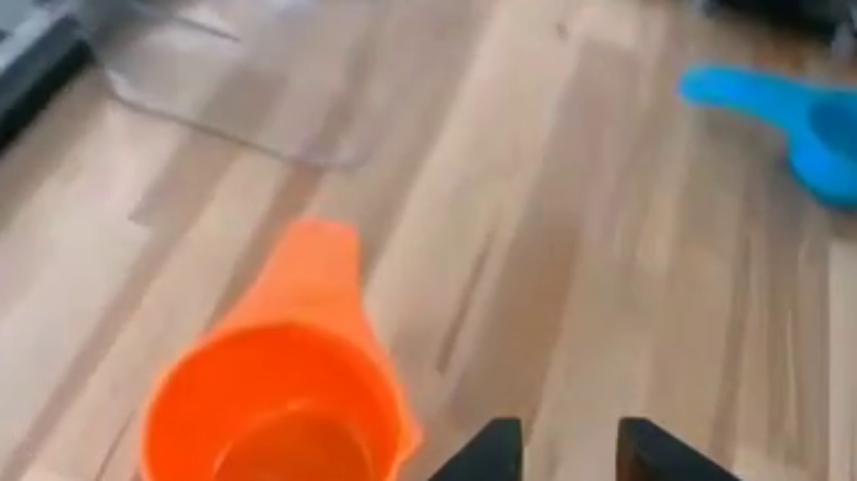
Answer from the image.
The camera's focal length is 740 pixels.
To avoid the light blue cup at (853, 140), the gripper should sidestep left.
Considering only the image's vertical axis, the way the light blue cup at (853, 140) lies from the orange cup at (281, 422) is up.
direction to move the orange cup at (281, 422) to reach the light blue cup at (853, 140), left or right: right
